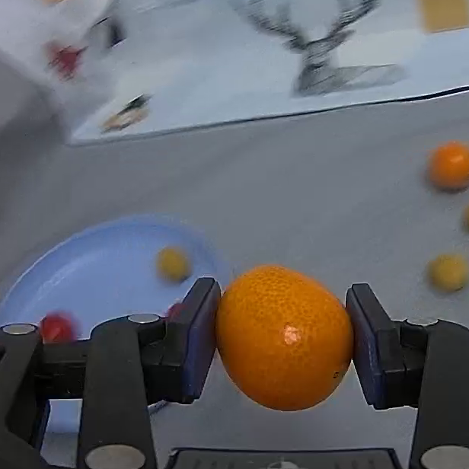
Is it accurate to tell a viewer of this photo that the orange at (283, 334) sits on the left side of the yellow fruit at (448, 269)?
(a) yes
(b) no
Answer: (a)
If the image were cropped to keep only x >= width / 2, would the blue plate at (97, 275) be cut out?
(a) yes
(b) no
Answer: (a)
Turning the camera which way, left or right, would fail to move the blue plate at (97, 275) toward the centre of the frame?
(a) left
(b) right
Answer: (b)
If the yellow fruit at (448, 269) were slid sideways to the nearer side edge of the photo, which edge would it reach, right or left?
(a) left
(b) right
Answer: (b)
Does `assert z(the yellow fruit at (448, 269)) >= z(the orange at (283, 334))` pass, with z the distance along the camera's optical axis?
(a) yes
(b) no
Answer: (a)
